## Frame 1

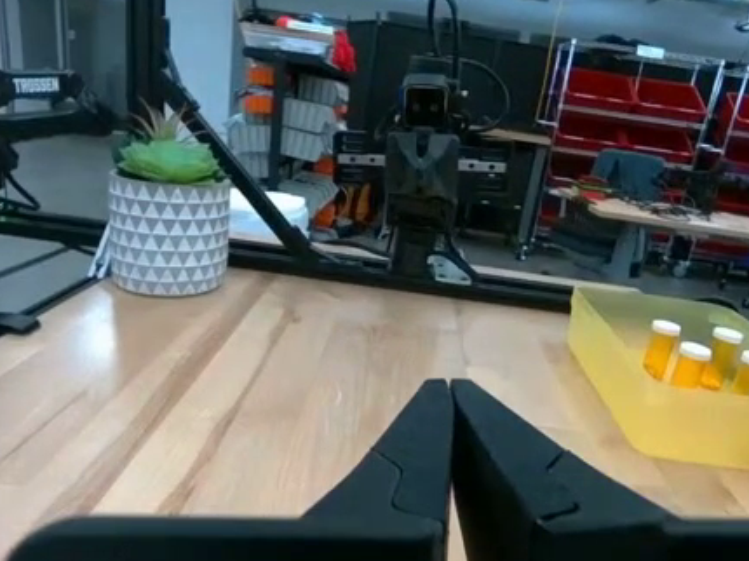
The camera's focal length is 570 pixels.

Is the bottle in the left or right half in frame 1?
Right.
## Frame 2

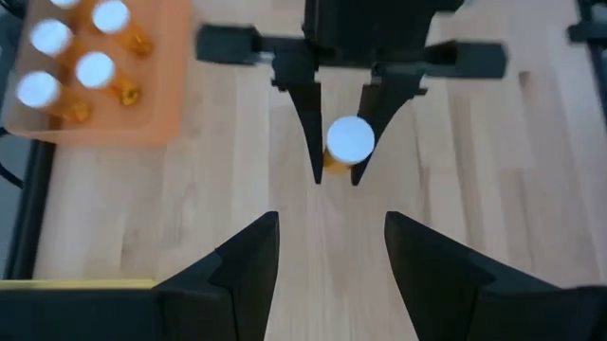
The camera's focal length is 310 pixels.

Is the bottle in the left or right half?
Left.
